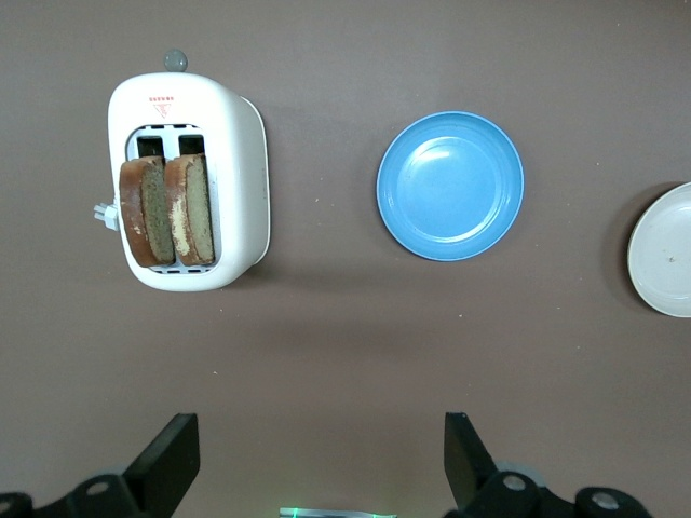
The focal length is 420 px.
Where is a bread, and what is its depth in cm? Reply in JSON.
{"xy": [186, 172], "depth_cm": 37.0}
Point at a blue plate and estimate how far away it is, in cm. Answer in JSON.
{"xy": [449, 182], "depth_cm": 57.1}
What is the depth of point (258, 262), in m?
0.600
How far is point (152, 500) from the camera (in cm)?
11.7
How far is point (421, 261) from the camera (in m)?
0.602
